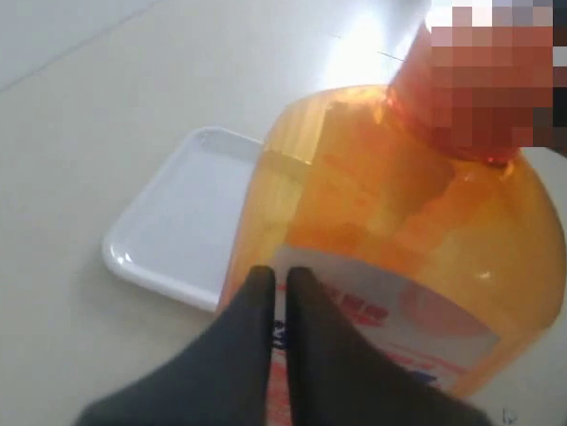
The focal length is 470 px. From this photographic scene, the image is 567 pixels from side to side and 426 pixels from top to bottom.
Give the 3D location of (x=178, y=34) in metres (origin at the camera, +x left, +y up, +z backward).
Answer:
(0.132, 0.225, -0.585)

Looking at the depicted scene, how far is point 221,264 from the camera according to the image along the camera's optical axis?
340 millimetres

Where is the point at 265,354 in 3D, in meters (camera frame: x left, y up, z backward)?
(0.003, -0.025, -0.084)

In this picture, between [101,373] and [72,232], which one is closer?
[101,373]

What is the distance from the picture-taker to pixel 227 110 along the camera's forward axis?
1.604ft

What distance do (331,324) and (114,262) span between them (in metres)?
0.265

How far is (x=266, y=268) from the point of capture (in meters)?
0.116

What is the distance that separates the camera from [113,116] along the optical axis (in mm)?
437

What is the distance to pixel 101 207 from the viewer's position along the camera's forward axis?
0.355m

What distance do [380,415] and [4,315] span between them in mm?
289

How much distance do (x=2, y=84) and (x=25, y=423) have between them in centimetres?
30.7

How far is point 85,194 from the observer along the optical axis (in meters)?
0.360

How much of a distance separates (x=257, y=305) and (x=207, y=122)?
1.289 feet

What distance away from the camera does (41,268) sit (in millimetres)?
307

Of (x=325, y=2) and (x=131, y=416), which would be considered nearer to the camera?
(x=131, y=416)

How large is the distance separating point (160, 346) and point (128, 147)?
0.195 meters

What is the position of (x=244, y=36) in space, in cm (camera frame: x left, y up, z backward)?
(5.3, 24.0, -62.7)

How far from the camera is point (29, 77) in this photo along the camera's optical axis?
1.472 feet

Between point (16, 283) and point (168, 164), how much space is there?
0.491ft

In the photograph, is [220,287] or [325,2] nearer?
[220,287]

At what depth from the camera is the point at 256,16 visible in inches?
26.94

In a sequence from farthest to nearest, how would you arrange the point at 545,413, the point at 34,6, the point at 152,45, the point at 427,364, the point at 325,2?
the point at 325,2 > the point at 152,45 > the point at 34,6 > the point at 545,413 > the point at 427,364

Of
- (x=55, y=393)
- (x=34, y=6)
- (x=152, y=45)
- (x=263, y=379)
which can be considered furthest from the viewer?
(x=152, y=45)
